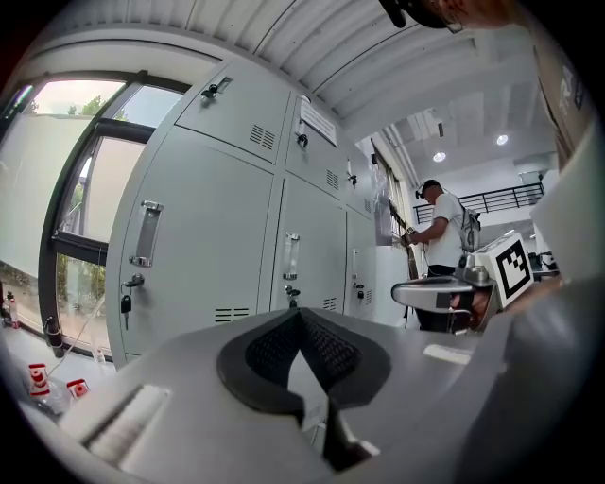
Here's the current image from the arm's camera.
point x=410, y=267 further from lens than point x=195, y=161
yep
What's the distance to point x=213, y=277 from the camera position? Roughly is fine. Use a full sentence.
The camera sees point x=213, y=277 at a depth of 23 centimeters.
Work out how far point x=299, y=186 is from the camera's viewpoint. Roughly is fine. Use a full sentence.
Point x=299, y=186 is at a depth of 39 centimeters.
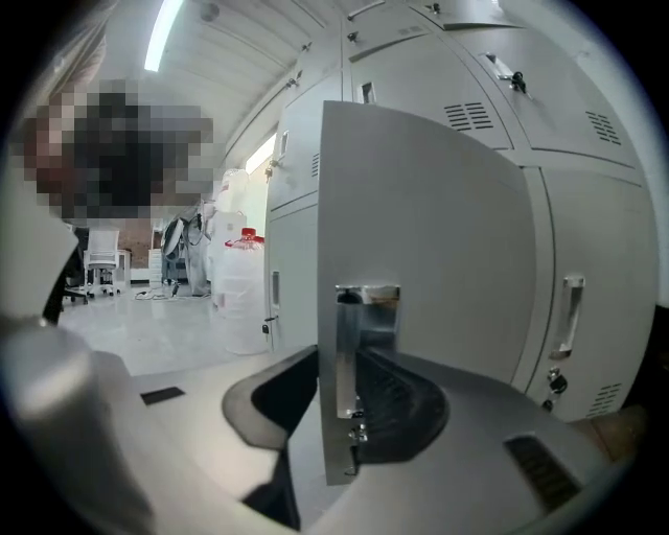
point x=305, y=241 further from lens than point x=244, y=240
nope
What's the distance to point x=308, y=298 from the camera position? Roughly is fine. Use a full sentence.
The camera sees point x=308, y=298 at a depth of 34 centimeters.
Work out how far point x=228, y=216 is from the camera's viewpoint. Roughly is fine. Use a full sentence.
Point x=228, y=216 is at a depth of 122 centimeters.
